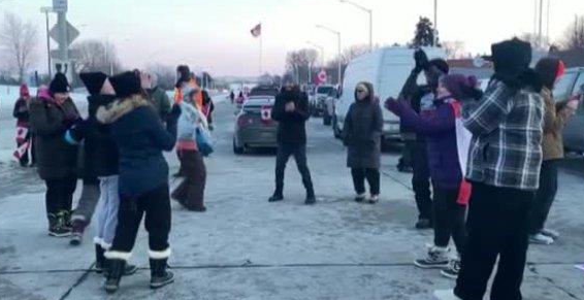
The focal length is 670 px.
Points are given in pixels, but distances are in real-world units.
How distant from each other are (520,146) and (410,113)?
105 cm

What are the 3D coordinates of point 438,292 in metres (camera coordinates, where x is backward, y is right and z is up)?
(-5.34, 1.15, -1.12)

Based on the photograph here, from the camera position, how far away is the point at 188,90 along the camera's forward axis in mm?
9162

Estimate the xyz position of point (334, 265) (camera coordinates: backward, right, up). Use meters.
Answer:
(-6.39, 0.41, -1.10)

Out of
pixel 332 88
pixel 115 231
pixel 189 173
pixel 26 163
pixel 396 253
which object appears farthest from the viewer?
pixel 332 88

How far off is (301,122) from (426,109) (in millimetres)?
3010

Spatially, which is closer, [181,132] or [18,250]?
[18,250]

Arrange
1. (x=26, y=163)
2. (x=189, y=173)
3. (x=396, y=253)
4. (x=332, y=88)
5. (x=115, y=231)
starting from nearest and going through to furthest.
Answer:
(x=115, y=231) < (x=396, y=253) < (x=189, y=173) < (x=26, y=163) < (x=332, y=88)

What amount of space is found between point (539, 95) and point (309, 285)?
243 centimetres

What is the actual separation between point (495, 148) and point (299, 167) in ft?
17.4

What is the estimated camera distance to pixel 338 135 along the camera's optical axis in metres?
21.9

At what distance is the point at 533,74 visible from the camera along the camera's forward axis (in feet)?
15.7

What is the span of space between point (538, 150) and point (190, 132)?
542 cm

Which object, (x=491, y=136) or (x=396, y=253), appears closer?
(x=491, y=136)

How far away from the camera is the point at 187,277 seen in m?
5.99

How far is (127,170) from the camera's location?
214 inches

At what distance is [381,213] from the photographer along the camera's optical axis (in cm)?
903

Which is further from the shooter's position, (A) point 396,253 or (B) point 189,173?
(B) point 189,173

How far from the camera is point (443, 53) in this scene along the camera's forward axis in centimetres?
1680

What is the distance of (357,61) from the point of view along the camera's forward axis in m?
20.3

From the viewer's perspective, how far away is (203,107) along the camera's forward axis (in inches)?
446

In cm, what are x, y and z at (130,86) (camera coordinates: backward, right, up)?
(-541, -131, 52)

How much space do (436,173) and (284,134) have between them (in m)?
4.13
